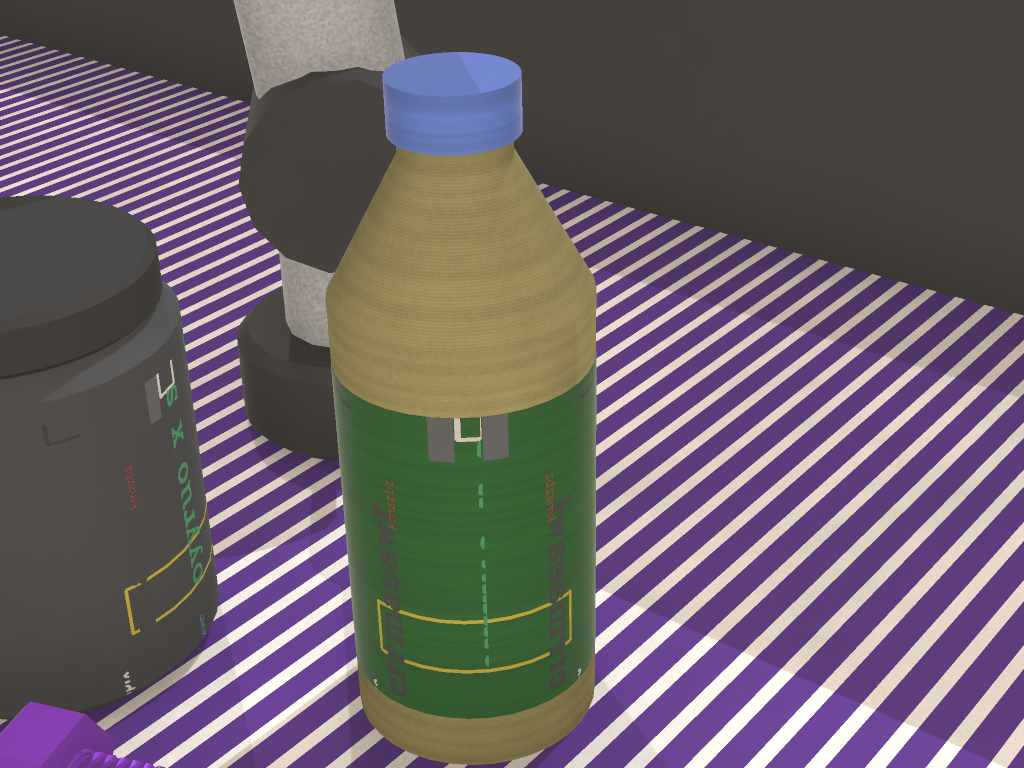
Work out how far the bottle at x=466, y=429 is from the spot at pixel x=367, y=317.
3.3 centimetres
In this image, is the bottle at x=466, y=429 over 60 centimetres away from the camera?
no
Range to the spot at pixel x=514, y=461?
35.9 centimetres
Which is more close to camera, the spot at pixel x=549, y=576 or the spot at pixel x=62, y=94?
the spot at pixel x=549, y=576
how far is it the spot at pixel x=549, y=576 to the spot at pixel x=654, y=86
34.9 centimetres
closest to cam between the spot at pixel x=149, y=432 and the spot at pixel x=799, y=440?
the spot at pixel x=149, y=432
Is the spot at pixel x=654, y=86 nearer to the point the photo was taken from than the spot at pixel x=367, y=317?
no
